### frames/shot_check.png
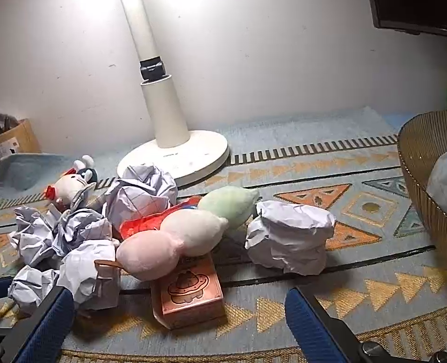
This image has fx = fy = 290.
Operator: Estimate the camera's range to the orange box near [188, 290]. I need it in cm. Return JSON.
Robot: {"value_cm": 17.7}
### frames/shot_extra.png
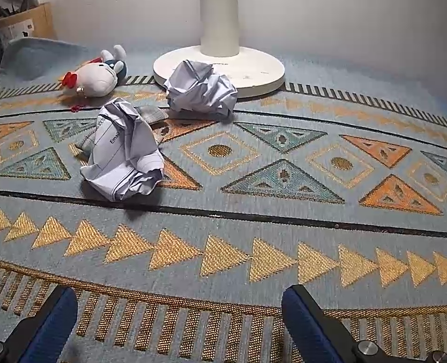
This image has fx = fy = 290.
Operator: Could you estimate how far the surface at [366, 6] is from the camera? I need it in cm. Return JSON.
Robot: {"value_cm": 33.0}
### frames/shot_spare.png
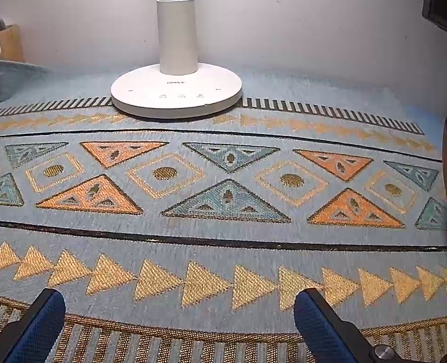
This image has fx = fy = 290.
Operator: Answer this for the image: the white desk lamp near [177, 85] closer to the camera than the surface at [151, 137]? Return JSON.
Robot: {"value": false}
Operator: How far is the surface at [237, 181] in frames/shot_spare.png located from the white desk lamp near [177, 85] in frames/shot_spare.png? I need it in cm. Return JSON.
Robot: {"value_cm": 16.3}
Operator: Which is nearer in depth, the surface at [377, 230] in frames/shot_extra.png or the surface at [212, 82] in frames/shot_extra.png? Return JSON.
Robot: {"value": "surface at [377, 230] in frames/shot_extra.png"}
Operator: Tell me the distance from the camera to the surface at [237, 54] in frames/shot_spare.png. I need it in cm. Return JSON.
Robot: {"value_cm": 39.7}
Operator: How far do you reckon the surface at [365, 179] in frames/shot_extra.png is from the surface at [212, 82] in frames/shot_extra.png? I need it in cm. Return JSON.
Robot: {"value_cm": 14.9}
